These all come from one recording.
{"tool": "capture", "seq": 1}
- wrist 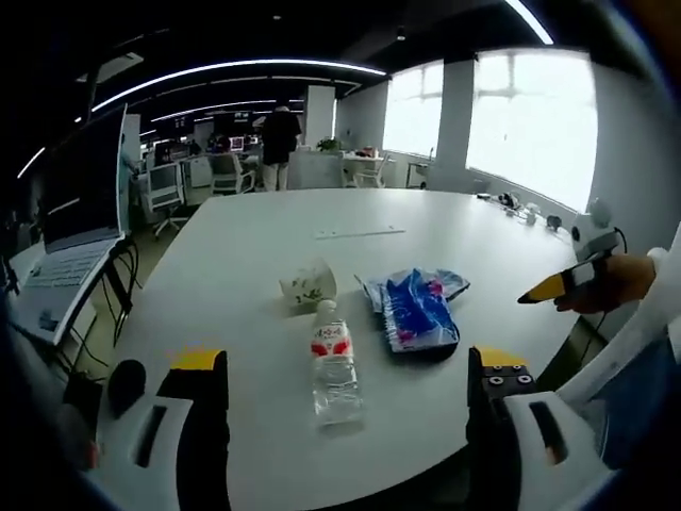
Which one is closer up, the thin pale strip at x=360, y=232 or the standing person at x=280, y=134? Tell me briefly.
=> the thin pale strip
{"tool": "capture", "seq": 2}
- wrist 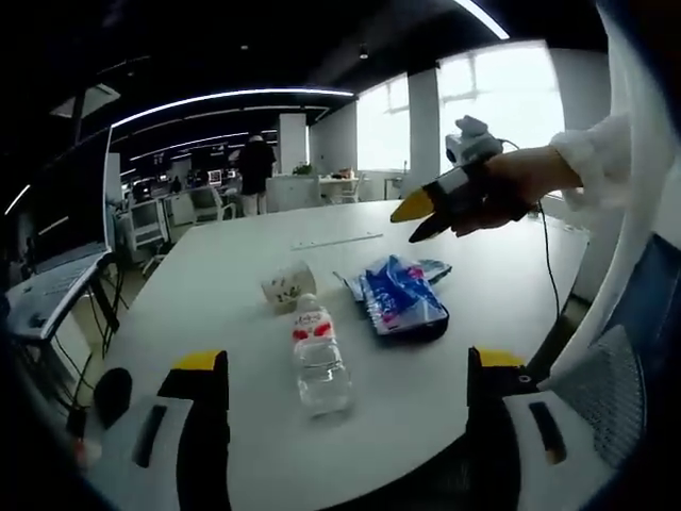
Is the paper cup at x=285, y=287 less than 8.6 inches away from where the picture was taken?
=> no
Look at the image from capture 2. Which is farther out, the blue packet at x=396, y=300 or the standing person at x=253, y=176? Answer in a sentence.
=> The standing person is the farther one.
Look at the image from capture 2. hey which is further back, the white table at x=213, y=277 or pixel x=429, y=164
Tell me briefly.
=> Pixel x=429, y=164, I'd say.
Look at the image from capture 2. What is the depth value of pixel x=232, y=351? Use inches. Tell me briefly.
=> Maybe 10.3 inches.
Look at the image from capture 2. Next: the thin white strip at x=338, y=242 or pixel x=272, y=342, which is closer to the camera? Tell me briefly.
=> Going with pixel x=272, y=342.
